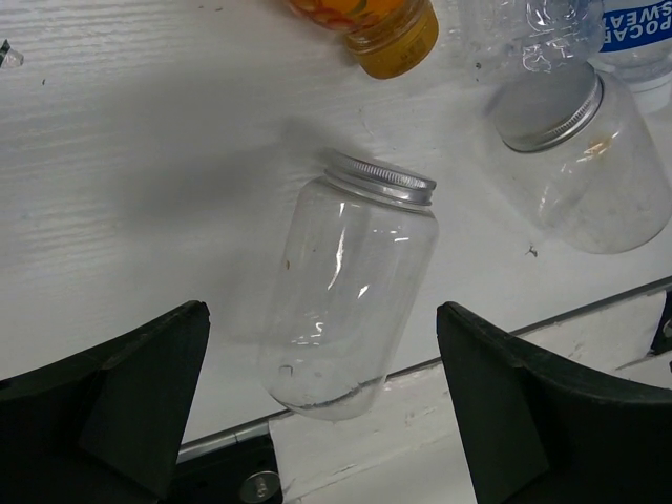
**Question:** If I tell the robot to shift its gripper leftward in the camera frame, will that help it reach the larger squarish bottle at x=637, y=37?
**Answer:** no

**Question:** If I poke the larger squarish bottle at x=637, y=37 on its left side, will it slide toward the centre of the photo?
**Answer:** no

